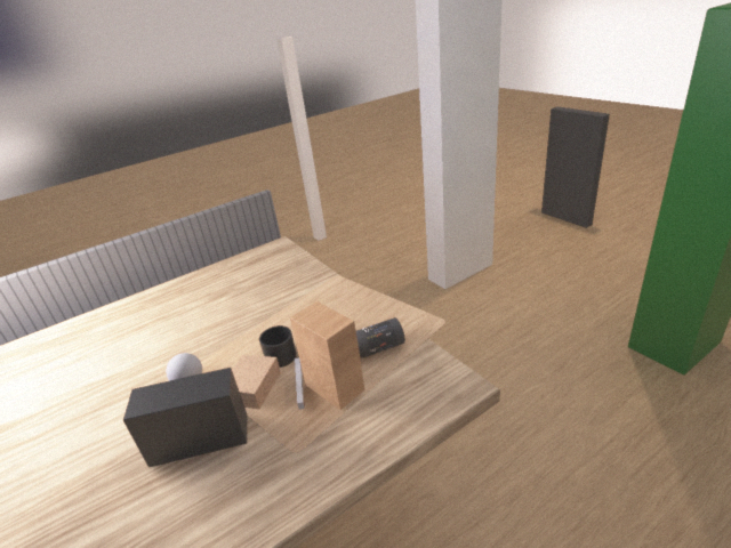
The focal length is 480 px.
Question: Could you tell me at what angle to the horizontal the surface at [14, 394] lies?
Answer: approx. 0 deg

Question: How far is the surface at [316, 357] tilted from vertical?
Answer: approx. 0 deg

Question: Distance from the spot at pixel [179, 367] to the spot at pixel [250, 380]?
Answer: approx. 4.8 in

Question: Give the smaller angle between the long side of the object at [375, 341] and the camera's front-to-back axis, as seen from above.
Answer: approx. 71 deg

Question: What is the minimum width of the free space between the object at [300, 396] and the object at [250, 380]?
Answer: approx. 1.1 in

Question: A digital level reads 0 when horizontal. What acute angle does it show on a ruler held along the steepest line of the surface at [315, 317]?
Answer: approx. 0 deg

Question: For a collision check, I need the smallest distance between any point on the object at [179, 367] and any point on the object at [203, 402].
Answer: approx. 3.0 in

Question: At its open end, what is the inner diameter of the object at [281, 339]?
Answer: approx. 2.0 in

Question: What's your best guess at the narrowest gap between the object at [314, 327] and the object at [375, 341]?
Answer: approx. 0.7 in

